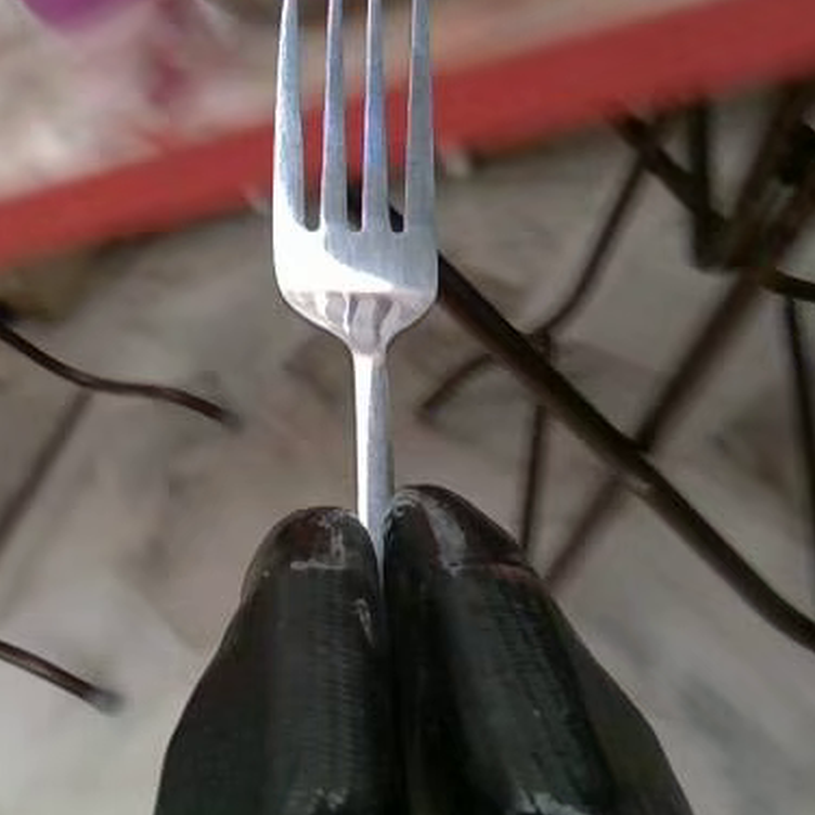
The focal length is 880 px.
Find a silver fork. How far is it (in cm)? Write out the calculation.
Pixel: (363, 280)
Edge pixels: (276, 267), (436, 267)
Size in the image = 436 - 276 = 160 px
Real size ≈ 2.2 cm
Depth = focal length * real size / size in the image = 880 * 2.2 / 160 = 12.1 cm
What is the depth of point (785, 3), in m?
0.167
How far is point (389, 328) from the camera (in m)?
0.118
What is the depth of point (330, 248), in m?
0.120
